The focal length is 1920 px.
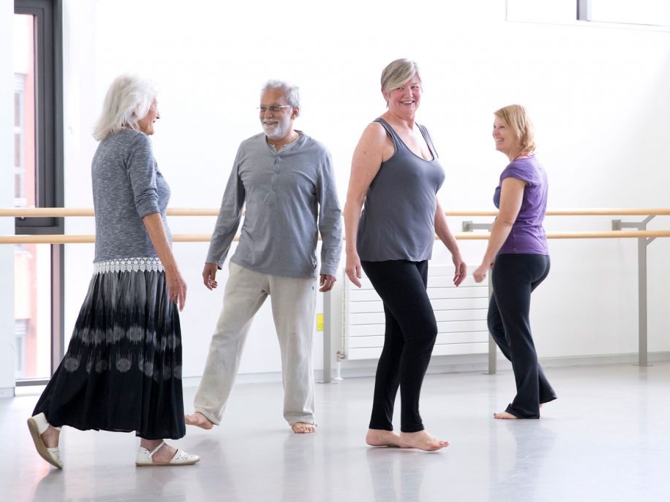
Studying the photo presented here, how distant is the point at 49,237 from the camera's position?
8299 mm

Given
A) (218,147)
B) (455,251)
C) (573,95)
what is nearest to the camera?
(455,251)

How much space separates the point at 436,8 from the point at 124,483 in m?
5.38

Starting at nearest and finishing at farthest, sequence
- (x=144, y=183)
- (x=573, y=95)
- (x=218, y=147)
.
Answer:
(x=144, y=183) → (x=218, y=147) → (x=573, y=95)

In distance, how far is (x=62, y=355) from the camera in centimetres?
944

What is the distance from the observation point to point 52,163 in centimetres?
926

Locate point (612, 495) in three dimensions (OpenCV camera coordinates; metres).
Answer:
(0.77, 0.68, 5.35)

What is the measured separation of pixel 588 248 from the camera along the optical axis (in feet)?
36.9

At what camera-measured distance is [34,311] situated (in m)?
10.6

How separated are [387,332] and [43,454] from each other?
130cm

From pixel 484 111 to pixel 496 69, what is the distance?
0.85 ft

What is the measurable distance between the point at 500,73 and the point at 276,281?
13.8 feet

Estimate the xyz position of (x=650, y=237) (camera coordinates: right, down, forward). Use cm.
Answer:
(180, -8, 1092)

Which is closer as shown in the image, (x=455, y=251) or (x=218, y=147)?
(x=455, y=251)

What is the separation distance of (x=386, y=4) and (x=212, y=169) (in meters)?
1.46

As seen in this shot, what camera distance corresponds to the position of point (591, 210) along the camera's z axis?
33.3 feet

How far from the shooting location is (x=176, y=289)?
18.7 feet

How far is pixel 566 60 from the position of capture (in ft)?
36.6

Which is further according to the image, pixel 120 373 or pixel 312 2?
pixel 312 2

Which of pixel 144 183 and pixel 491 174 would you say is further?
pixel 491 174

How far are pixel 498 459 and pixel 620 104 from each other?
18.1ft

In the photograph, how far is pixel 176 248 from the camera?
939 cm

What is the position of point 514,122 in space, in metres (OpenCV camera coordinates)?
(0.71, -0.51, 7.56)
